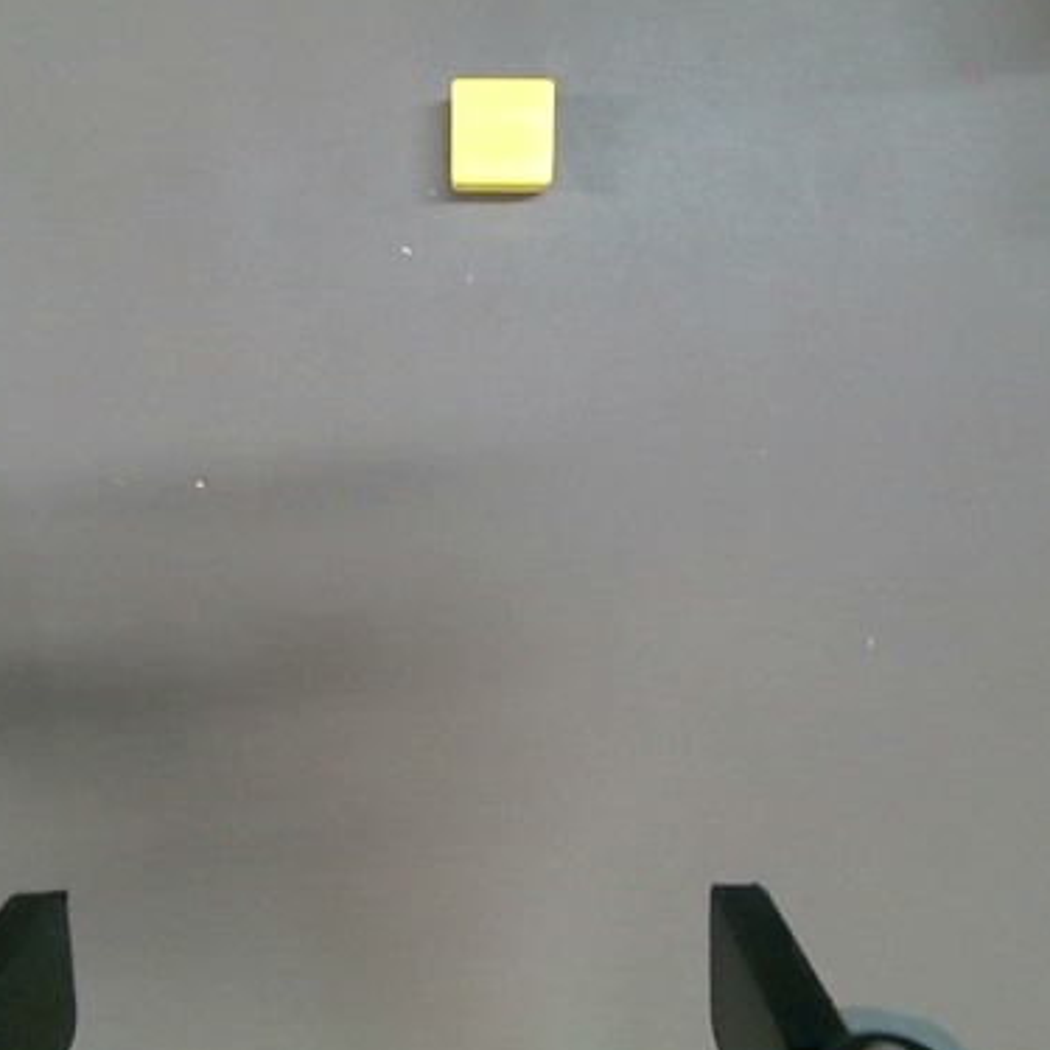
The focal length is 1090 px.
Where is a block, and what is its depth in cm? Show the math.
Position in the image: (502, 138)
Edge pixels: (502, 79), (502, 197)
Apparent size = 197 - 79 = 118 px
Actual size ≈ 5.5 cm
Depth = focal length · actual size / apparent size = 1090 · 5.5 / 118 = 50.8 cm
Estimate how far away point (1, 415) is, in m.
0.601
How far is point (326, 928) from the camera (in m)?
0.658
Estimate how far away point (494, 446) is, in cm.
60.0
